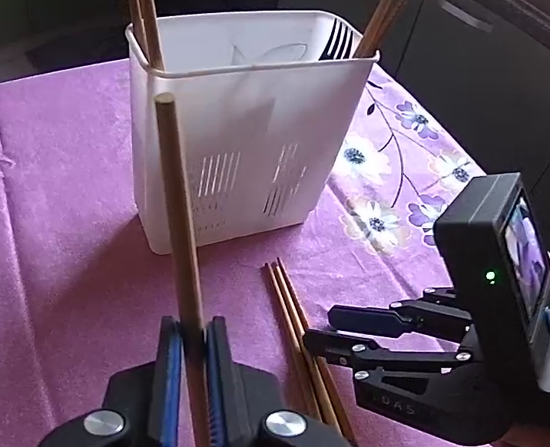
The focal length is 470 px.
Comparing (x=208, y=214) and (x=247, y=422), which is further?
(x=208, y=214)

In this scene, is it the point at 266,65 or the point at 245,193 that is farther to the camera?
the point at 245,193

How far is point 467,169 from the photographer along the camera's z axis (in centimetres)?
48.9

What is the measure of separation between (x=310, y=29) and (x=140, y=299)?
21.6cm

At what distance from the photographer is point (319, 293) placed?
1.134 ft

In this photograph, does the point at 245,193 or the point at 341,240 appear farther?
the point at 341,240

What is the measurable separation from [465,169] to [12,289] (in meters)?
0.45

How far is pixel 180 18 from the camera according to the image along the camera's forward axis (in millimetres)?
256

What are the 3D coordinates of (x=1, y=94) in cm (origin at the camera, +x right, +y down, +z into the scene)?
(-27.7, -13.6, 41.6)

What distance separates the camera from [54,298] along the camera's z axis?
0.29 m

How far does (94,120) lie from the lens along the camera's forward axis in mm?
414

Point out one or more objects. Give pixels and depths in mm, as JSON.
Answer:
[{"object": "white utensil basket", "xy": [241, 143], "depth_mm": 274}, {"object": "single wooden chopstick", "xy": [179, 212], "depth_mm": 125}]

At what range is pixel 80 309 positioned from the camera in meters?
0.29

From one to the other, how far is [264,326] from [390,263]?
12.4 cm

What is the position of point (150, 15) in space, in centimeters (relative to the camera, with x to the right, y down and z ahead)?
(-5.4, -9.5, 19.5)

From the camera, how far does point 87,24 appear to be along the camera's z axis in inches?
69.77

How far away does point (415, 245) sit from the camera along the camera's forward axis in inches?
15.61

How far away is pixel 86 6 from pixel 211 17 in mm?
1782
